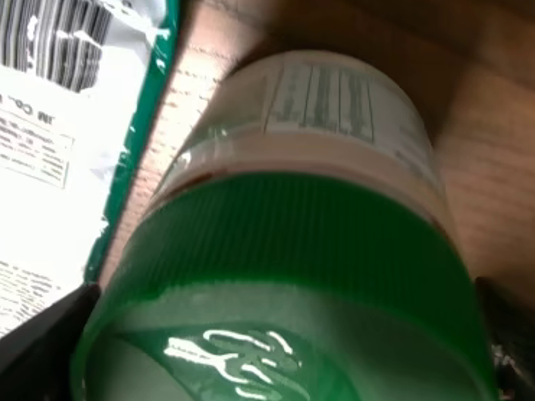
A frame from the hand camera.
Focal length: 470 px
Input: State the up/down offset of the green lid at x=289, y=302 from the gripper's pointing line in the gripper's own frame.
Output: up: 2.8 cm
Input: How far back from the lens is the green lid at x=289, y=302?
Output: 6.1 cm
